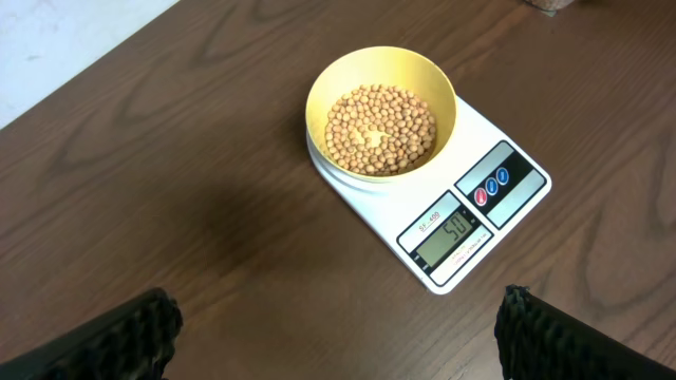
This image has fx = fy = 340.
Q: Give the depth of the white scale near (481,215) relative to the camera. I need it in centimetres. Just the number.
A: 30.0
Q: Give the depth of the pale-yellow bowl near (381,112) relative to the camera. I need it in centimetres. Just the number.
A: 31.1
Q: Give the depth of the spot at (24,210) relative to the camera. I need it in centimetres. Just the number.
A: 36.4
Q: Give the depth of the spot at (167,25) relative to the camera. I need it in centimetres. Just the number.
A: 43.9
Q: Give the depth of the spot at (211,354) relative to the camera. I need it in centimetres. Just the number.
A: 29.5
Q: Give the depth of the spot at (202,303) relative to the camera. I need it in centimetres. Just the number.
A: 31.2
